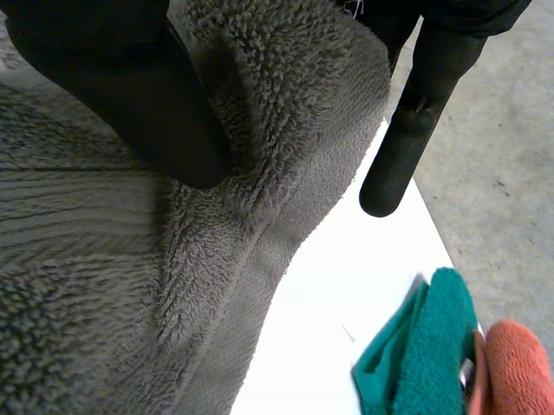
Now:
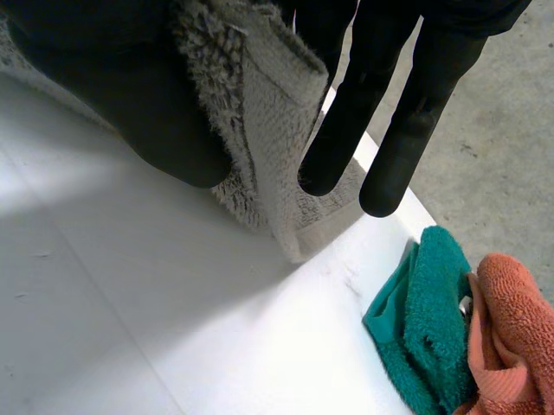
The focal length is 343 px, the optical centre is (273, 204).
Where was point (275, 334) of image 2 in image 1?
[252, 391]
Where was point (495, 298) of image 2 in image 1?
[504, 382]
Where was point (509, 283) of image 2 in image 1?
[523, 367]
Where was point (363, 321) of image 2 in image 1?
[353, 372]
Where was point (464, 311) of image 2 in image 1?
[464, 382]
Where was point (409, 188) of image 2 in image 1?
[428, 213]
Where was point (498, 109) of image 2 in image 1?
[545, 151]
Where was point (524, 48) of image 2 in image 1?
out of view
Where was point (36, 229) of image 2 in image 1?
out of view
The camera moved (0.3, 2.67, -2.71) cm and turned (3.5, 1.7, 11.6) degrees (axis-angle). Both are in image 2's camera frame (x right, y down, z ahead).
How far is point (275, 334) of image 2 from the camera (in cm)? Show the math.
Match in image 1: (252, 391)
Lens distortion: small
Without the rotation = (252, 391) rotated by (-3.5, -1.7, -11.6) degrees = (283, 421)
Shift in y = 421 − 334 = 87 px
Pixels from centre = 421 − 204 = 217 px
Depth = (focal length × move down − pixels from centre × move ahead) / shift = (343 × 2.67 − 217 × (-2.71)) / 87 = (915.81 − (-588.07)) / 87 = 1503.88 / 87 = 17.3 cm
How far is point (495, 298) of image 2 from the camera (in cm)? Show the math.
Match in image 1: (504, 382)
Lens distortion: small
Without the rotation = (504, 382) rotated by (-3.5, -1.7, -11.6) degrees = (529, 355)
Shift in y = 355 − 298 = 57 px
Pixels from centre = 355 − 204 = 151 px
Depth = (focal length × move down − pixels from centre × move ahead) / shift = (343 × 2.67 − 151 × (-2.71)) / 57 = (915.81 − (-409.21)) / 57 = 1325.02 / 57 = 23.2 cm
